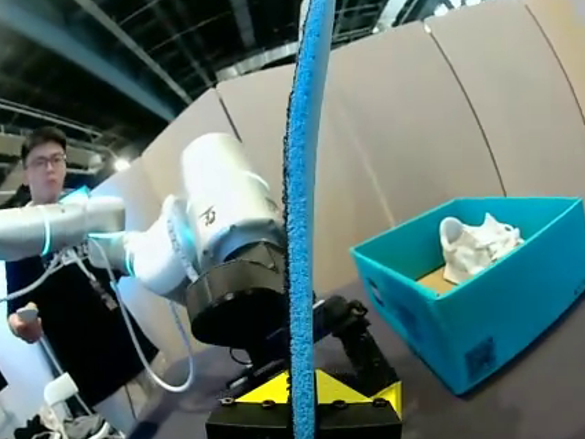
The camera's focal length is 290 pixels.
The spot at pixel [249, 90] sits 5.2 feet from the camera.
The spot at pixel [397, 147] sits 5.5 feet from the camera.
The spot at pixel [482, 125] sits 4.9 feet from the camera.
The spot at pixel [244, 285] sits 0.6 feet from the camera.
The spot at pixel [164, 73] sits 17.4 feet from the camera.
